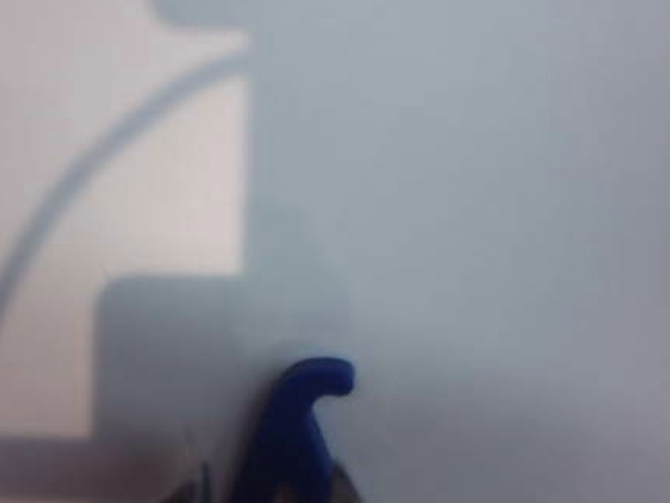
camera to the dark blue letter located at x=288, y=449 distance pls
Measure in cm. Number only.
=> 12.4
At what distance from the camera does the spot at pixel x=369, y=442 appear? Measure in cm. Number only.
=> 12.5
Please give distance of the spot at pixel x=230, y=114 from the dark blue letter located at x=288, y=449. Measure in cm. Number only.
=> 5.8
What distance is the spot at pixel x=445, y=352 from the camera at? Measure in cm. Number only.
=> 12.2
